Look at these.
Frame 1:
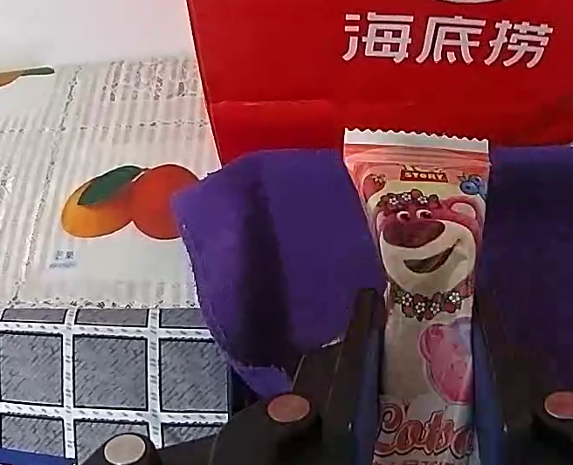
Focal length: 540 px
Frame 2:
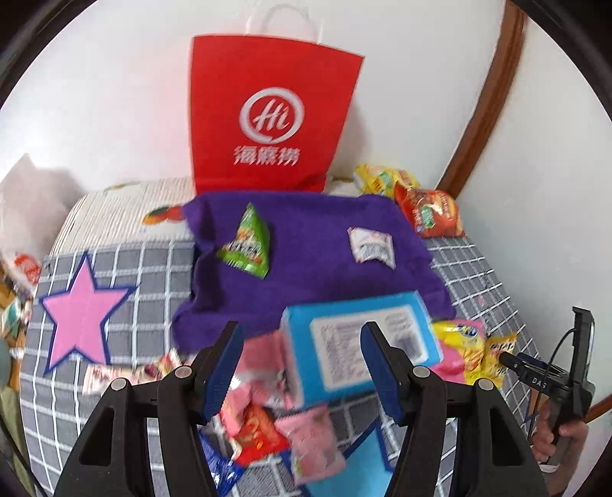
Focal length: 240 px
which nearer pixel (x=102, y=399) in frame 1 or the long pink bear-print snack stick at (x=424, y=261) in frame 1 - the long pink bear-print snack stick at (x=424, y=261) in frame 1
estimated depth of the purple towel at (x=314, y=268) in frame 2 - 31.1 centimetres
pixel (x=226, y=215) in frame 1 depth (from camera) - 23.5 centimetres
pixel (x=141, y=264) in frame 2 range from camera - 25.5 centimetres
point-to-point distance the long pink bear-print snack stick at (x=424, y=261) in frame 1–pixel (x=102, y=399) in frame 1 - 17.7 centimetres
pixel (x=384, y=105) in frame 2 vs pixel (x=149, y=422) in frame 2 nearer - pixel (x=149, y=422) in frame 2
